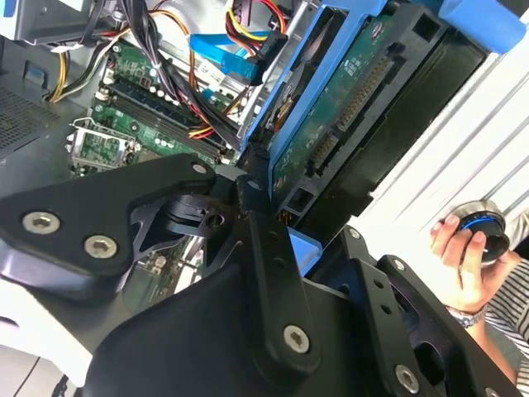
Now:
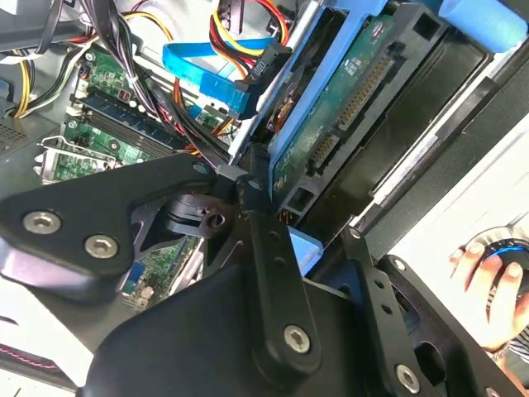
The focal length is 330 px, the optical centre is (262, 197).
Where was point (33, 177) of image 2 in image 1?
[64, 154]
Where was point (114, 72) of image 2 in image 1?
[137, 62]
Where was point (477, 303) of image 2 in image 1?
[451, 271]
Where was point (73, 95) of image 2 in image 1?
[102, 81]
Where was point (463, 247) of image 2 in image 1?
[442, 220]
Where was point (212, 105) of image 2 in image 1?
[220, 91]
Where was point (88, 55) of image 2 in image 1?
[115, 47]
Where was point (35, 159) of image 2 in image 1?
[67, 137]
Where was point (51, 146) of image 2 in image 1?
[81, 126]
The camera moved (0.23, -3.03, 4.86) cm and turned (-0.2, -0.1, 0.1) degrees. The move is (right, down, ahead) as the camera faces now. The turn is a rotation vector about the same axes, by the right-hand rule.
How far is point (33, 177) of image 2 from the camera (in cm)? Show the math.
Match in image 1: (64, 154)
Lens distortion: small
Without the rotation = (64, 154) rotated by (0.2, 0.1, -0.1) degrees = (65, 153)
Parallax in x = 65 - 33 = 32 px
Pixels from centre = 65 - 262 = -197 px
Depth = (focal length * move right - pixels from centre * move ahead) / parallax = (330 * 0.23 - (-197) * 4.86) / 32 = (75.9 - (-957.42)) / 32 = 1033.32 / 32 = 32.3 cm
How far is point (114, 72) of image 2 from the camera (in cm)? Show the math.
Match in image 1: (137, 62)
Lens distortion: small
Without the rotation = (137, 62) rotated by (0.2, 0.1, -0.1) degrees = (137, 61)
Parallax in x = 137 - 114 = 23 px
Pixels from centre = 137 - 262 = -125 px
Depth = (focal length * move right - pixels from centre * move ahead) / parallax = (330 * 0.23 - (-125) * 4.86) / 23 = (75.9 - (-607.5)) / 23 = 683.4 / 23 = 29.7 cm
